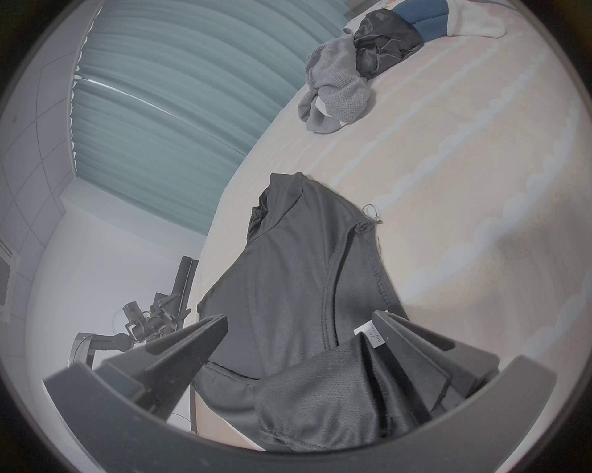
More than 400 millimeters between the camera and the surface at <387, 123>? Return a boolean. false
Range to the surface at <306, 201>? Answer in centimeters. 22.6
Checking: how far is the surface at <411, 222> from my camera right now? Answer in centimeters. 10.9
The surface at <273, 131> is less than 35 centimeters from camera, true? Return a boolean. false
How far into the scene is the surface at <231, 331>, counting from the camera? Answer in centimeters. 25.9
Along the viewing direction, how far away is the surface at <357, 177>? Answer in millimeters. 172
